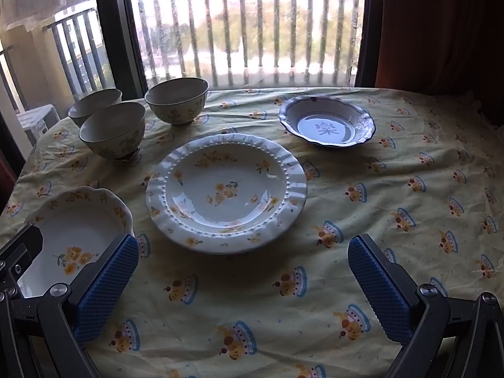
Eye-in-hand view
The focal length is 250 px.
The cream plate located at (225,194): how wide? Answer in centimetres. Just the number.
19.8
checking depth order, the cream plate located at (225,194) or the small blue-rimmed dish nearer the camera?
cream plate
